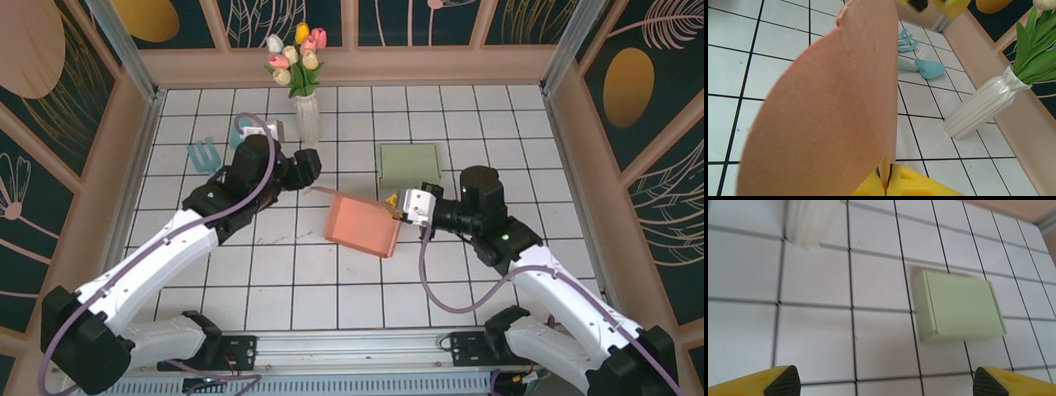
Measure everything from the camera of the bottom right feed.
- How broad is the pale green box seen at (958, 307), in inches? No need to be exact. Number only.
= 4
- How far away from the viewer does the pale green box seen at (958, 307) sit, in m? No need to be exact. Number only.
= 0.39
